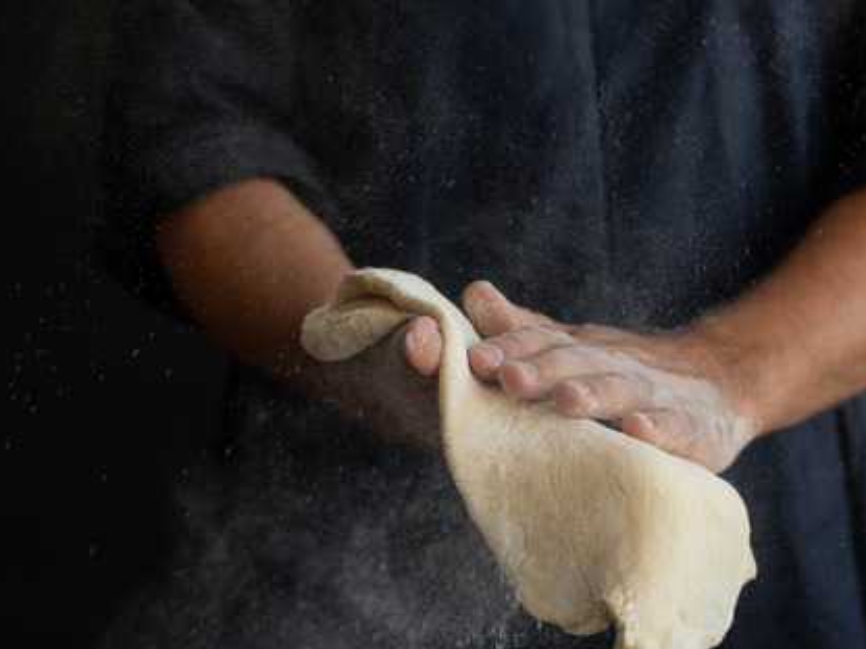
the dough at (573,502) z-depth = 4 feet.
pixel (113,50)–the dough at (573,502) distance = 2 feet.
pixel (808,600) distance from viewpoint = 5 feet.
camera-to-pixel (161,423) distance = 5 feet.
